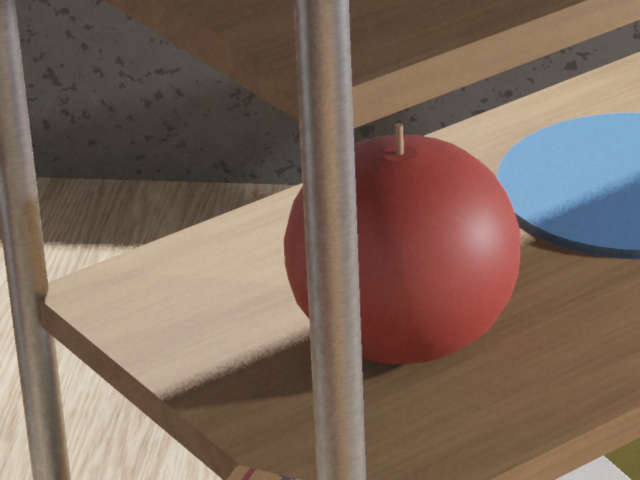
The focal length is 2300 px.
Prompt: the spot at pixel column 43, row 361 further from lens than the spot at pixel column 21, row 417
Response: no

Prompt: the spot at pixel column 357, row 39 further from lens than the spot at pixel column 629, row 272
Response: no

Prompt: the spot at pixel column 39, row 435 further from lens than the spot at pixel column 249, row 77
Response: yes

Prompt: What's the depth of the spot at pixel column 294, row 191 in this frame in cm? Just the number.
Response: 86.6

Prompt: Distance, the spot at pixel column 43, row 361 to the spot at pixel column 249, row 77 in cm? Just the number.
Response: 22.3

